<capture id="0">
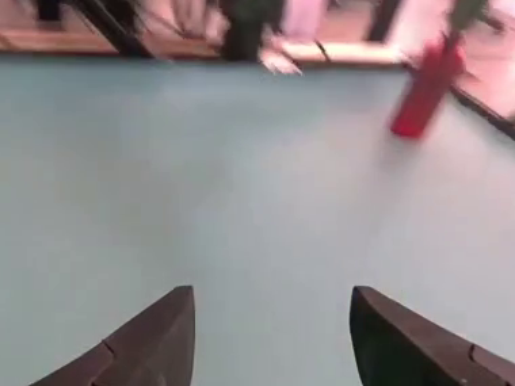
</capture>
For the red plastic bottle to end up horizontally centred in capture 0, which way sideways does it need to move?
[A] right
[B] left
[B]
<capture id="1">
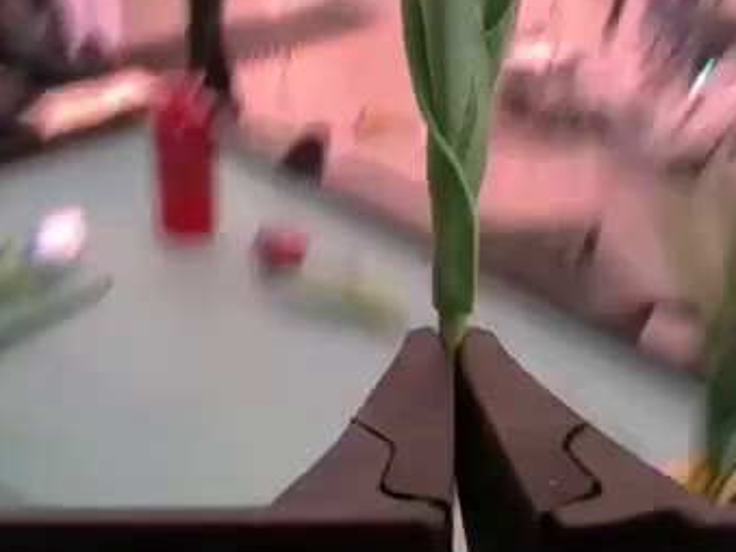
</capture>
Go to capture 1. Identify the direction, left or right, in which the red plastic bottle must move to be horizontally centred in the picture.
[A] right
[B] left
[A]
